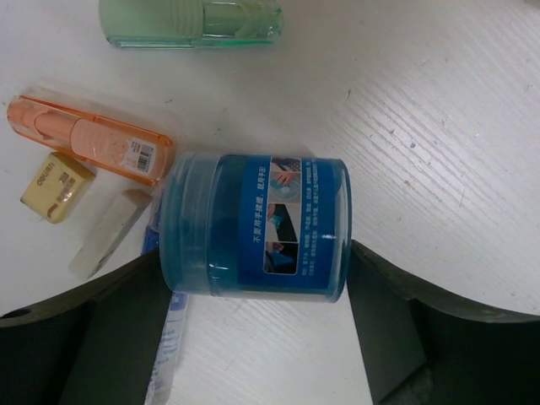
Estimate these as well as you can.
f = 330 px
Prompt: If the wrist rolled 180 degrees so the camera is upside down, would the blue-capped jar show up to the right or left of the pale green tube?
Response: Left

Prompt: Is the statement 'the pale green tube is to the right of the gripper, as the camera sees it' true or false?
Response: False

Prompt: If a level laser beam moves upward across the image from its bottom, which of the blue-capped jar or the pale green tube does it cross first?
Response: The blue-capped jar

